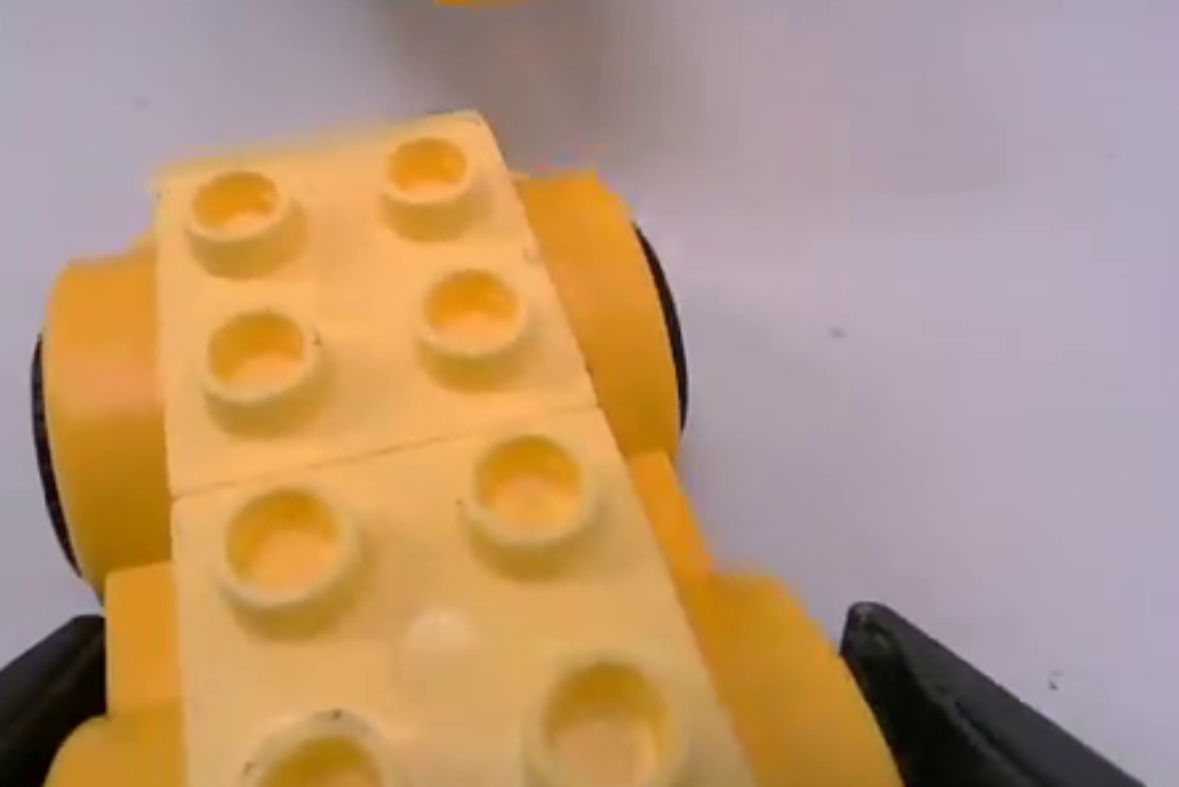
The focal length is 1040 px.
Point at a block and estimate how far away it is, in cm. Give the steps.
Location: (454, 708)
Endpoints: (181, 687), (699, 659)
Span in the image = sqrt((699 - 181)**2 + (687 - 659)**2) = 519 px
Physical span ~ 3.1 cm
Distance from the camera = focal length * physical span / span in the image = 1040 * 3.1 / 519 = 6.2 cm
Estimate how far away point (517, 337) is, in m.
0.075
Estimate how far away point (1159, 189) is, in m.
0.143
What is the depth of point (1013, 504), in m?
0.112
